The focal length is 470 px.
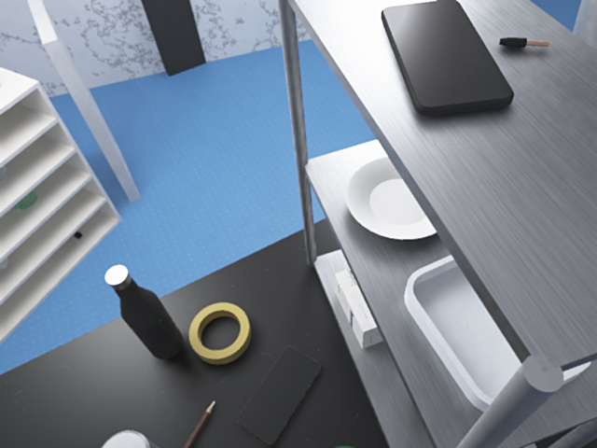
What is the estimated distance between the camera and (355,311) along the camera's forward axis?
757mm

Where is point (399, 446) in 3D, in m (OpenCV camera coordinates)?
(0.148, 0.326, 0.690)

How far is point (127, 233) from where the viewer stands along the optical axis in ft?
6.657

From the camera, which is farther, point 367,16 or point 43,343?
point 43,343

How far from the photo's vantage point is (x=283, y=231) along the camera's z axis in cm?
197.1

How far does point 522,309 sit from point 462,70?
201mm

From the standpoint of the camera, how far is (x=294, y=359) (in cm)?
79.0

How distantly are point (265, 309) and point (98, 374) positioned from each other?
12.06 inches

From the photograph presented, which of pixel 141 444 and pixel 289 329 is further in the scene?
pixel 289 329

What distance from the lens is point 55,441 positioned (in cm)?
74.8

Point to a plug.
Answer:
(521, 42)

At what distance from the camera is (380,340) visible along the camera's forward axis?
78.3cm

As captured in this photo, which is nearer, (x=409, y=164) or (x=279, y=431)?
(x=409, y=164)

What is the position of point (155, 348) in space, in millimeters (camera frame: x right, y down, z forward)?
(-238, 207, 781)

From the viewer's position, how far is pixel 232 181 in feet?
7.116

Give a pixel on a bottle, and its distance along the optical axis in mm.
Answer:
(145, 315), 706 mm

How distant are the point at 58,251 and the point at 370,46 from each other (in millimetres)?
1924

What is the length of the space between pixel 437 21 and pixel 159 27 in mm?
2415

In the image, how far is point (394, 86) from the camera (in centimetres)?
37.3

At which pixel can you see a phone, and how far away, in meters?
[444, 59], 0.376 meters
